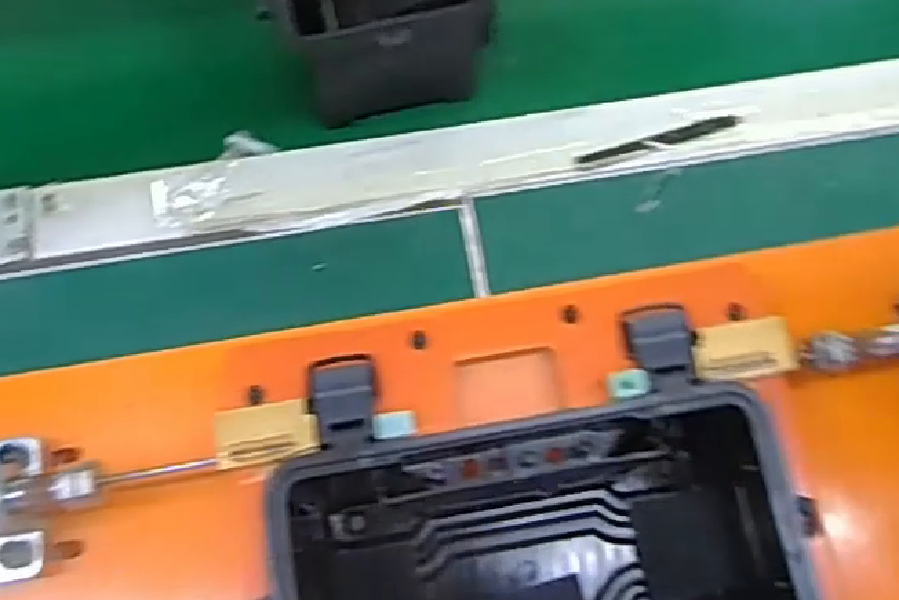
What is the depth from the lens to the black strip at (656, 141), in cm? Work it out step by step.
Opposite edges: (575, 165), (740, 118)
Real size parallel to the image plane ≈ 9.0 cm
Size in pixels = √((740 − 575)² + (165 − 118)²) = 172 px
Focal length ≈ 860 px
Distance = focal length × real size ÷ size in pixels = 860 × 9.0 ÷ 172 = 45.0 cm
